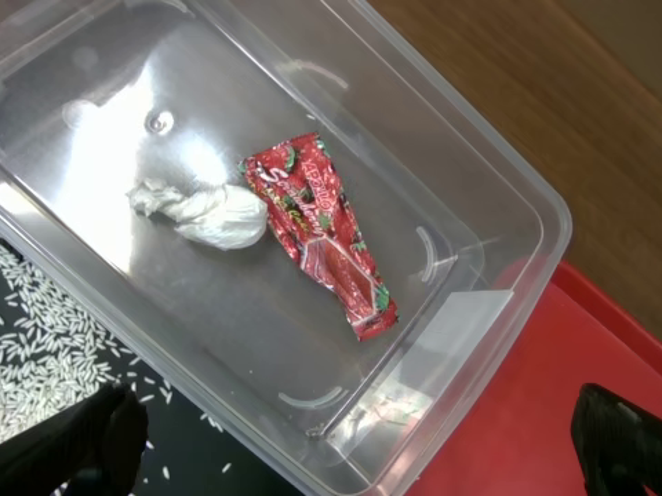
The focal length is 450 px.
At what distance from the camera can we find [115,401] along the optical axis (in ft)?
0.289

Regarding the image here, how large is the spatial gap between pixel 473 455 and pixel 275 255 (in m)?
0.186

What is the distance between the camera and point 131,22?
30.2cm

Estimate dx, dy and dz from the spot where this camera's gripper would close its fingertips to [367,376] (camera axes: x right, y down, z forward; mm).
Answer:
(18, 48, 190)

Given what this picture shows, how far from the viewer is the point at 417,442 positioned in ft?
0.620

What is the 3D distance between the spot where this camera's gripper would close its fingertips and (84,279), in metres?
0.130

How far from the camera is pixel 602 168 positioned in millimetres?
369

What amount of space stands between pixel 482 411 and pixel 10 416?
27.6 centimetres

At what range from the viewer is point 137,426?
9.6 cm

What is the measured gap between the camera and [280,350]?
0.277m

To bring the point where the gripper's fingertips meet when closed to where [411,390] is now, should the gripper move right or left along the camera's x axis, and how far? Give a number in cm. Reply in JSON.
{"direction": "right", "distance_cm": 3.7}

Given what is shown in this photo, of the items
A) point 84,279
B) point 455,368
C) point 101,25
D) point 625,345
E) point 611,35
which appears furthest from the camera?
point 611,35

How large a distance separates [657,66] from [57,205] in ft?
1.687

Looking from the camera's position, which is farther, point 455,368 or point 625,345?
point 625,345

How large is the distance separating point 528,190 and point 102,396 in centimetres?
21.0

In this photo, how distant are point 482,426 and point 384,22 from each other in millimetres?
257

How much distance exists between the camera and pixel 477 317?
230 mm

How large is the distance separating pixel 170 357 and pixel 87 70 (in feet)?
0.703

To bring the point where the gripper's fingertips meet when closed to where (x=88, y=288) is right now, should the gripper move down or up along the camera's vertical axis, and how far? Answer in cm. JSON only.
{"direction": "up", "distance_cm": 1.9}

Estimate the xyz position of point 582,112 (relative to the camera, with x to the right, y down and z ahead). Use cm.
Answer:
(22.1, -11.9, 37.7)

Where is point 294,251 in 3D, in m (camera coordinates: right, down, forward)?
(-0.022, 0.002, 0.279)

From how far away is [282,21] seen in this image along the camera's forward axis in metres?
0.283

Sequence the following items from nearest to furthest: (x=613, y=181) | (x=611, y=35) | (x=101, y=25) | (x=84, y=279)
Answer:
(x=84, y=279)
(x=101, y=25)
(x=613, y=181)
(x=611, y=35)

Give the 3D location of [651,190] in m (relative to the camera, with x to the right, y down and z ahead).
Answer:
(0.284, -0.051, 0.376)

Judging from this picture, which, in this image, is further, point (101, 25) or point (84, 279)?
point (101, 25)

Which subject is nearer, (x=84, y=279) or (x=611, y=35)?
(x=84, y=279)

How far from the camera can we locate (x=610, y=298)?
343 mm
